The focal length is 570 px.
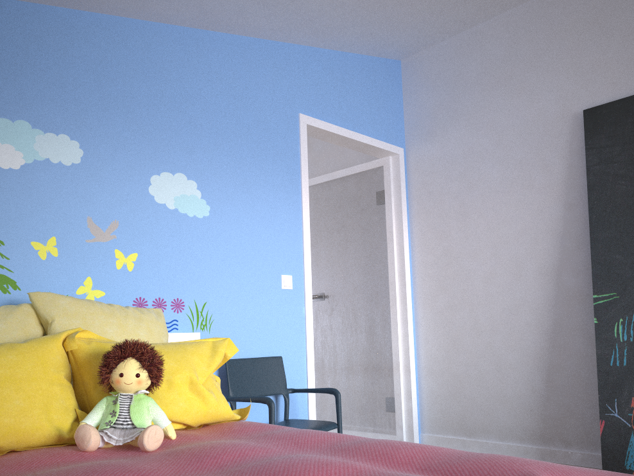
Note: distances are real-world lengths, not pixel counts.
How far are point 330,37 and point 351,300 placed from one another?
186 cm

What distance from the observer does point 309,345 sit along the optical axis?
328 centimetres

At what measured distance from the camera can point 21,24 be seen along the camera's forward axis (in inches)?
96.3

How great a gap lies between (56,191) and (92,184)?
16 centimetres

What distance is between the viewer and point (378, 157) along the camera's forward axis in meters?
4.23

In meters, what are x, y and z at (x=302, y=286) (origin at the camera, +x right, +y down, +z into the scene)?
(-0.08, 0.29, 3.33)

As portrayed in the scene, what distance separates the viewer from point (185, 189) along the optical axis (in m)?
2.87

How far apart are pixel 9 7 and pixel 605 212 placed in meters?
3.03

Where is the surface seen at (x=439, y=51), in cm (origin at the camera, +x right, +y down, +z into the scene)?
(87, -133, 413)

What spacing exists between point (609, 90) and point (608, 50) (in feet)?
0.76

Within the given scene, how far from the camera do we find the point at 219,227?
2.98 m

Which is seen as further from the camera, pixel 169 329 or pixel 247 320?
pixel 247 320

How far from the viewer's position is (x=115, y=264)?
2557 mm

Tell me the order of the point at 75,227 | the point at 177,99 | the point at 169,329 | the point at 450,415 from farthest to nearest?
the point at 450,415 > the point at 177,99 > the point at 169,329 > the point at 75,227

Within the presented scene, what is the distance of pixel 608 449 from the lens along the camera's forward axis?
2.83 metres

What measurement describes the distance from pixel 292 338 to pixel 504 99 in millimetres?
2057

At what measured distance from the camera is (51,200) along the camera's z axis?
241 cm

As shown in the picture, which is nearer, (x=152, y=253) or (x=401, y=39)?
(x=152, y=253)

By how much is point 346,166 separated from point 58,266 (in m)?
2.75

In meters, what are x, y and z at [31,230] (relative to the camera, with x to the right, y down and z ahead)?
(-1.17, -0.03, 2.33)

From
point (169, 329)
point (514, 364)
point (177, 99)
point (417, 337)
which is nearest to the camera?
point (169, 329)

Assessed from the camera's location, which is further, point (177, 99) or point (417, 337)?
point (417, 337)

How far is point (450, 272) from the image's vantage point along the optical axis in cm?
387
